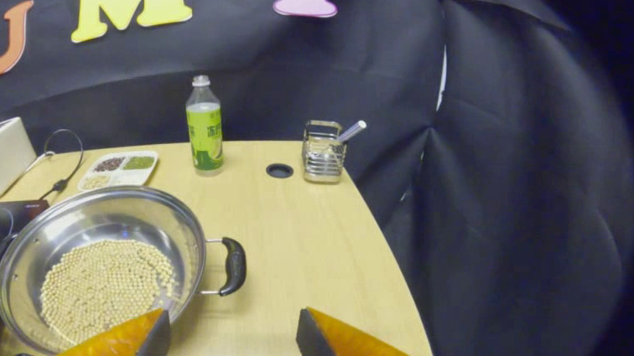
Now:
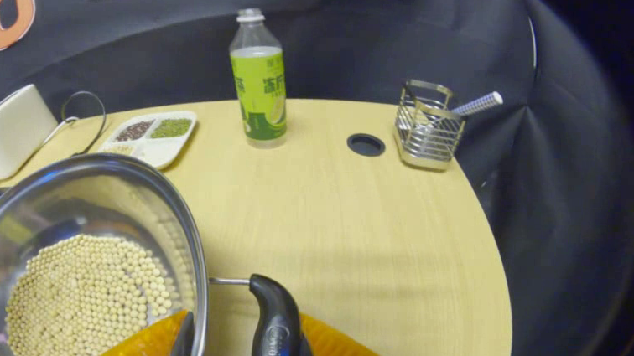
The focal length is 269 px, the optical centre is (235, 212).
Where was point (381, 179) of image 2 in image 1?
[289, 194]
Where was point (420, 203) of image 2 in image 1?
[318, 204]
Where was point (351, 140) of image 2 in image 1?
[269, 168]
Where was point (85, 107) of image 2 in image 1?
[65, 143]
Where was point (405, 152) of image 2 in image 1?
[307, 173]
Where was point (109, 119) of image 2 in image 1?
[86, 154]
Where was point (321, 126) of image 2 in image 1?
[248, 159]
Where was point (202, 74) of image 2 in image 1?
[163, 120]
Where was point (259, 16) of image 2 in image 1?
[207, 81]
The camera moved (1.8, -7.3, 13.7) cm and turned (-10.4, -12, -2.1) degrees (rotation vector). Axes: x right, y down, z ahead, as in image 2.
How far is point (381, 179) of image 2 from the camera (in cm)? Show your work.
In image 1: (289, 194)
Lens distortion: too large to triangulate
Depth ≈ 29.4 cm
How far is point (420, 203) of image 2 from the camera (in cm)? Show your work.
In image 1: (318, 204)
Lens distortion: too large to triangulate
Depth ≈ 25.9 cm
